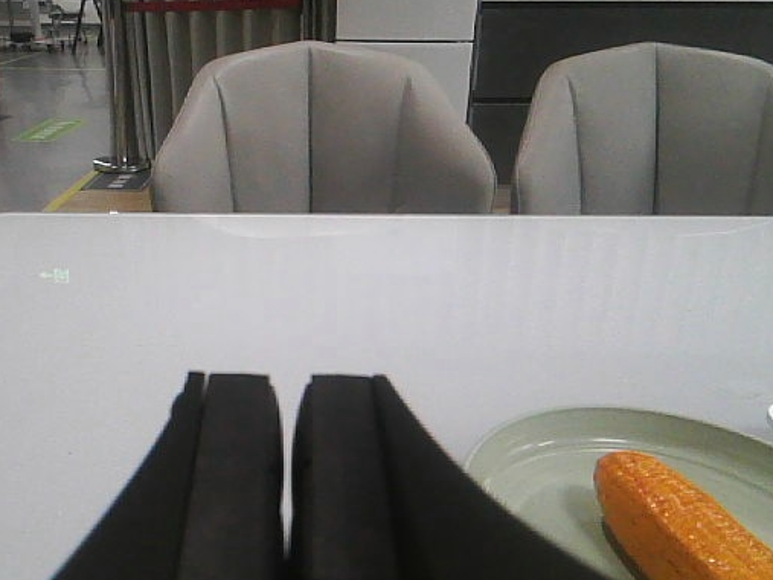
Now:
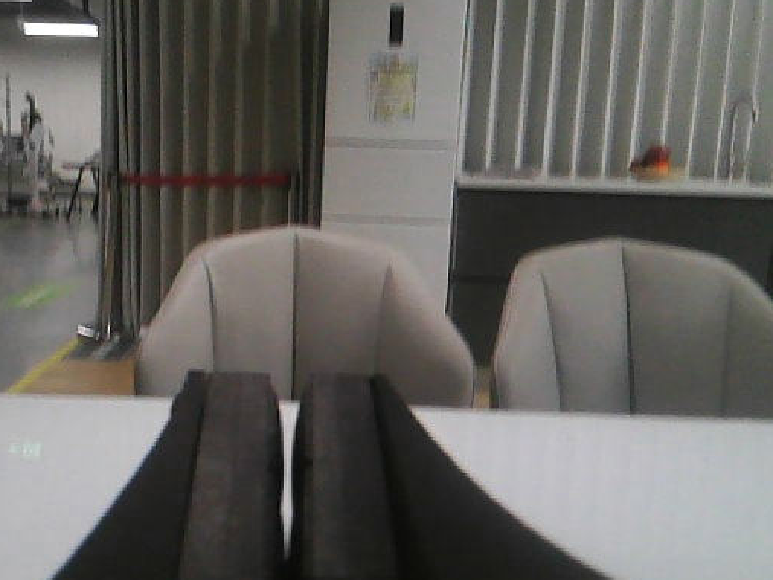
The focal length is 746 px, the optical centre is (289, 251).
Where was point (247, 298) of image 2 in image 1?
[261, 114]
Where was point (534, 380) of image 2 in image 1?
[556, 185]
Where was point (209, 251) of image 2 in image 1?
[219, 68]
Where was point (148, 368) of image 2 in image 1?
[164, 188]
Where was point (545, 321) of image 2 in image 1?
[569, 128]
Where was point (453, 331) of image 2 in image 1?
[474, 143]
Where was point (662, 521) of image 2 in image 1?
[680, 310]
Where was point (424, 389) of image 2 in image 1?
[441, 200]
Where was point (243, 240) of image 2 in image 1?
[254, 56]
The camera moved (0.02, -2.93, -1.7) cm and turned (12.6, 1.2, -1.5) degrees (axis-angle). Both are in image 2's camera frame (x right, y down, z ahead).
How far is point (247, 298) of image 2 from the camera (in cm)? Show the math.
Match in image 1: (261, 114)
Lens distortion: small
Corrected for the turn = (261, 114) rotated by (-12.6, -1.2, 1.5) degrees = (247, 279)
Disparity in y = 279 - 298 = -19 px
Pixels from centre = 279 - 251 = 28 px
Depth = (focal length * move down - pixels from centre * move ahead) / disparity = (746 * (-2.93) - 28 * (-1.7)) / (-19) = (-2185.78 - (-47.6)) / (-19) = -2138.18 / (-19) = 112.5 cm
